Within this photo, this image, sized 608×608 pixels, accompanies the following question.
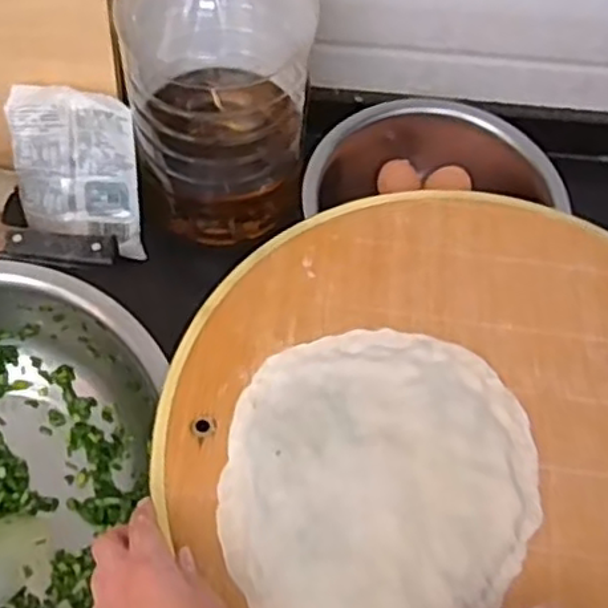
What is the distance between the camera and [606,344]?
25.27 inches

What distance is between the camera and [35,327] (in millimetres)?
675

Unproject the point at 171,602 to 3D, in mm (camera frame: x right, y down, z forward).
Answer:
(-76, 171, 463)

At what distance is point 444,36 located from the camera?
2.493ft

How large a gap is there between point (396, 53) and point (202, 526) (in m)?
0.48

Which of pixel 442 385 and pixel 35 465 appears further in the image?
pixel 35 465

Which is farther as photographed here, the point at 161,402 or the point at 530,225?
the point at 530,225

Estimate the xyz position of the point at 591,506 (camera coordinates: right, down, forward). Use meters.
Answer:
(0.198, 0.140, 0.579)

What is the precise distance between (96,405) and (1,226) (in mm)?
174

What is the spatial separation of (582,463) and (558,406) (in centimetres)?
4.4

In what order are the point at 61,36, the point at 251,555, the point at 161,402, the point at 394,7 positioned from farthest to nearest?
the point at 394,7, the point at 61,36, the point at 161,402, the point at 251,555

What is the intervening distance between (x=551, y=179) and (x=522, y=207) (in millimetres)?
74

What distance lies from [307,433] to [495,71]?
42.5cm

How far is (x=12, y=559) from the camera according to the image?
59.9 cm

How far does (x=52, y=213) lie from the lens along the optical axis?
744 millimetres

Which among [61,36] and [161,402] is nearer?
[161,402]

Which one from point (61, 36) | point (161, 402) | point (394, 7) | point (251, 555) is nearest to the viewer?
point (251, 555)

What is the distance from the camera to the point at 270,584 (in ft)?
1.74

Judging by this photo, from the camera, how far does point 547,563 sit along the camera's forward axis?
558 millimetres

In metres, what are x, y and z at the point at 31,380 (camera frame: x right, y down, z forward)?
(-0.244, 0.068, 0.704)

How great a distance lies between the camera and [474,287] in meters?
0.66

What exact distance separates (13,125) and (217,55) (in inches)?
9.46

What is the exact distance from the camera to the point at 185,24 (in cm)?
56.8
